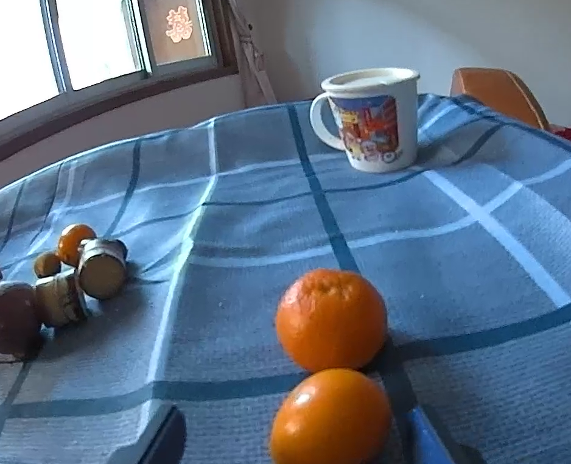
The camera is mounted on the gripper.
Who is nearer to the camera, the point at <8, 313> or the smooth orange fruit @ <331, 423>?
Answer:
The smooth orange fruit @ <331, 423>
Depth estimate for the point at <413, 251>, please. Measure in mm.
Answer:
Approx. 222 mm
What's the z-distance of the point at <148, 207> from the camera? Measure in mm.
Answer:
Approx. 371 mm
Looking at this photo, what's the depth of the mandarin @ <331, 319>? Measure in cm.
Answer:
Approx. 13.7 cm
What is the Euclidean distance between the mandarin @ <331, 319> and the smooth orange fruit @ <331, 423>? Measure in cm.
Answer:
Approx. 4.7 cm
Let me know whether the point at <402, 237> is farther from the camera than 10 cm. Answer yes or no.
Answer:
Yes
